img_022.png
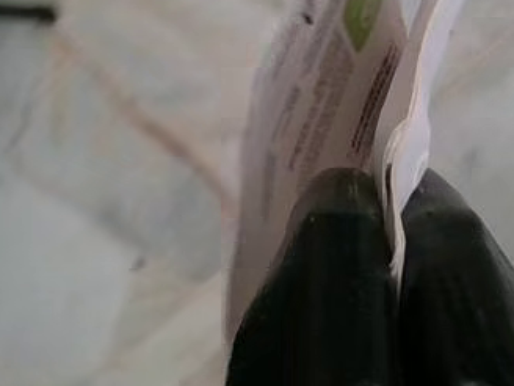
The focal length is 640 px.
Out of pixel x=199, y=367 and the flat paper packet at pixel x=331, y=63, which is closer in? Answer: Should be the flat paper packet at pixel x=331, y=63.
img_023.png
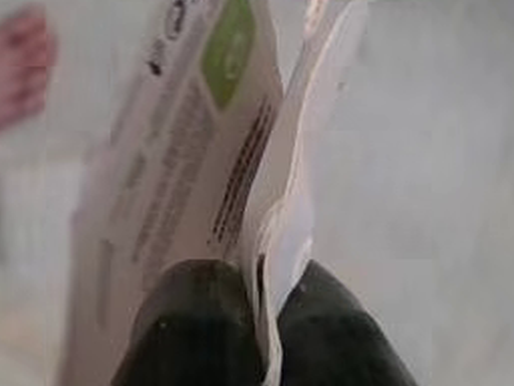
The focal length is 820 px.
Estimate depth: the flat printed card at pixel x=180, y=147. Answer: Approximately 13.4cm.
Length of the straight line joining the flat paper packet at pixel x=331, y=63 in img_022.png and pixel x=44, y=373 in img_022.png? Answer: Somewhere around 81.0cm.
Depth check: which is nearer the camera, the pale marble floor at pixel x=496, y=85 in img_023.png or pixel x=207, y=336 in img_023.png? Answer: pixel x=207, y=336 in img_023.png
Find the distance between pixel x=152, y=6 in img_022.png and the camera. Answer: It's about 77.1cm away.
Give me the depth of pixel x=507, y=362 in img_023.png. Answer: 63.8cm or so.
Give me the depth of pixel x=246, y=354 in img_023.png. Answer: Pixel x=246, y=354 in img_023.png sits about 6.8cm away.
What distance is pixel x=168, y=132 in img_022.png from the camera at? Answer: Roughly 75.9cm from the viewpoint.
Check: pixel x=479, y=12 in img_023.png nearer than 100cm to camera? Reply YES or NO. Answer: YES.
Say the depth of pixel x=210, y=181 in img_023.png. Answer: The camera is 13.3cm from pixel x=210, y=181 in img_023.png.
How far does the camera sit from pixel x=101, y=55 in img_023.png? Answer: It's roughly 76.2cm from the lens.
